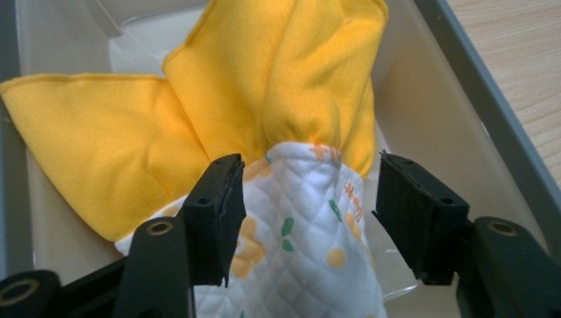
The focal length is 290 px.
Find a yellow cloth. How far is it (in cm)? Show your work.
Location: (265, 85)
Endpoints: (34, 154), (370, 66)
Size in the image = sqrt((370 - 34)^2 + (154 - 66)^2) = 347 px
Physical size: about 14.2 cm
Distance from the camera = focal length * physical size / size in the image = 290 * 14.2 / 347 = 11.9 cm
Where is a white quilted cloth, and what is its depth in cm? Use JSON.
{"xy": [302, 274], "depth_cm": 10.5}
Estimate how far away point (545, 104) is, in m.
0.222
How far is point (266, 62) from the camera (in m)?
0.113
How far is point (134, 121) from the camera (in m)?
0.135
